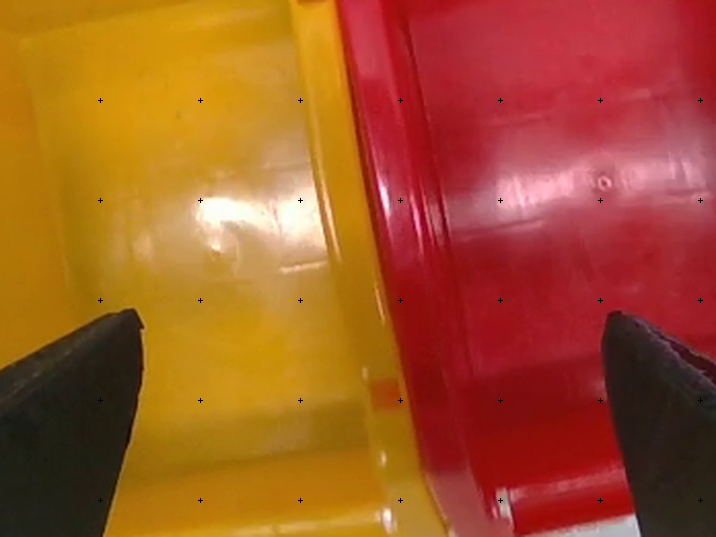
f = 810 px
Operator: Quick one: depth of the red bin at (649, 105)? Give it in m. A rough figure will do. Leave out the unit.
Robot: 0.24
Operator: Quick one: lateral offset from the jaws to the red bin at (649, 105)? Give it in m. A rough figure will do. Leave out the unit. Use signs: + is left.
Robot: -0.08
